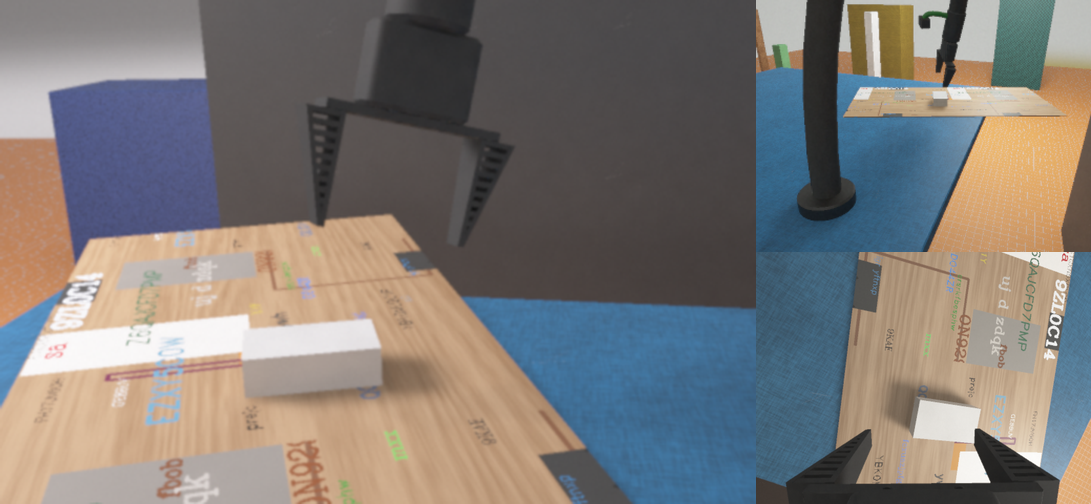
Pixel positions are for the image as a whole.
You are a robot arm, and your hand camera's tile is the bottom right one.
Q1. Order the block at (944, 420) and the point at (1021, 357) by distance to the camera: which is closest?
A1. Pretty sure it's the block at (944, 420).

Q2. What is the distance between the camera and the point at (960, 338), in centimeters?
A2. 26.4 cm.

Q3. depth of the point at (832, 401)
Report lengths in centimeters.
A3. Somewhere near 22.8 cm.

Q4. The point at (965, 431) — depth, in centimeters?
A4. The camera is 24.8 cm from the point at (965, 431).

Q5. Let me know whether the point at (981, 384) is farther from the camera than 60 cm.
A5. No

